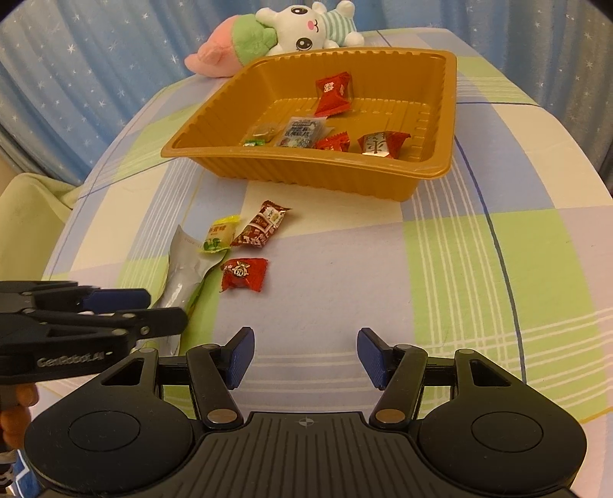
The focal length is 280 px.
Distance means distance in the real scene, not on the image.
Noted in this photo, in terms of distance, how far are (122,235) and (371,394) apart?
340mm

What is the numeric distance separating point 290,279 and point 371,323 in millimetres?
70

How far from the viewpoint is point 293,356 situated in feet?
0.607

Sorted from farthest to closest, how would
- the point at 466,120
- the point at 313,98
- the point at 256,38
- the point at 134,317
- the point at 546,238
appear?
1. the point at 256,38
2. the point at 313,98
3. the point at 466,120
4. the point at 546,238
5. the point at 134,317

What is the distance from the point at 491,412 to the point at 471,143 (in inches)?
10.77

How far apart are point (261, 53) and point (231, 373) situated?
1.776 feet

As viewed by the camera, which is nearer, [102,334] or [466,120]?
[102,334]

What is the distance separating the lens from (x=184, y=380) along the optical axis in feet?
0.273

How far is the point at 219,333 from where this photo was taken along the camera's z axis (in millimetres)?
209

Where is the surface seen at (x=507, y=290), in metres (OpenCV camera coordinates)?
(0.140, 0.018, 0.163)

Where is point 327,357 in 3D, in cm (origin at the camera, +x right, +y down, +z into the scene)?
(1.4, 6.0, 17.9)

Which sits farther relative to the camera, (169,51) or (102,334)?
(169,51)

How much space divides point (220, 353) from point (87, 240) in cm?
39.9

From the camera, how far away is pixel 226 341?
0.669 feet

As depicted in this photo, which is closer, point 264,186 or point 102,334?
point 102,334

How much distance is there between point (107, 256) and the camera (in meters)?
0.305

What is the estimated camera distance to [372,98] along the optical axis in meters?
0.304

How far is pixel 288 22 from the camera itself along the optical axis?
1.230 feet

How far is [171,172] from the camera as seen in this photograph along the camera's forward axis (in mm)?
352

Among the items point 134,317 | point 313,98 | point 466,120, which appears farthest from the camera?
point 313,98

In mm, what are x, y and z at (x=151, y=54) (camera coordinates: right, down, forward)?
(-456, -622, 582)

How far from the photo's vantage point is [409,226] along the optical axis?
8.29 inches

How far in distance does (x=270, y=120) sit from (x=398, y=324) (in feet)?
0.982
